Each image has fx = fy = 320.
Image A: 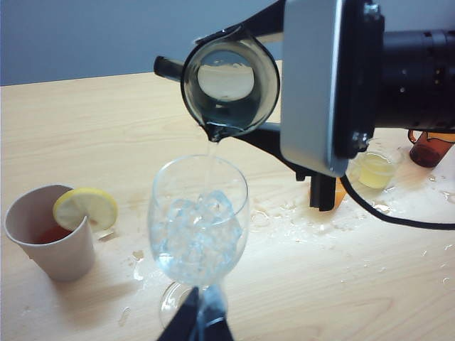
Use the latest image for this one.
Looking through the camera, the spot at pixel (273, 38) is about 8.3 inches away.
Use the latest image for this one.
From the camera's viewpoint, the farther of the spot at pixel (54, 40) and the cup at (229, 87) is the spot at pixel (54, 40).
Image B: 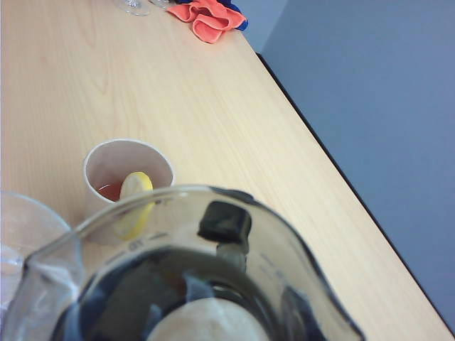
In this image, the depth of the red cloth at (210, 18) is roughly 28.3 inches.
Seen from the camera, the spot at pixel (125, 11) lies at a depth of 25.4 inches.
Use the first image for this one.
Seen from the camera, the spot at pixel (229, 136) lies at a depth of 8.5 inches.
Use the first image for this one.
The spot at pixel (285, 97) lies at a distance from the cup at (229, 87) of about 3.9 inches.
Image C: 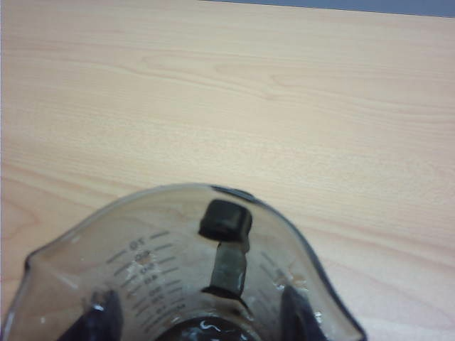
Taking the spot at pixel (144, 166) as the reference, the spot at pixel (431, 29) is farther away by 6.5 inches.
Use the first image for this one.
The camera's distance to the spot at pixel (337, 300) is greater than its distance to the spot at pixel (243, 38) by 7.3 inches.
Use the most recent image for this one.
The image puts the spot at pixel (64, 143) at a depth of 7.8 inches.
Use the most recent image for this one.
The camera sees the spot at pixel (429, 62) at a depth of 11.2 inches.
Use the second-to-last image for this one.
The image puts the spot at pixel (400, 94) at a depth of 59.4 inches.
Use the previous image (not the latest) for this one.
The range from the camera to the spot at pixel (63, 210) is 13.0 inches.
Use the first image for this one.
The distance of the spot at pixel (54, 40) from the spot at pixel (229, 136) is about 24.8 inches.
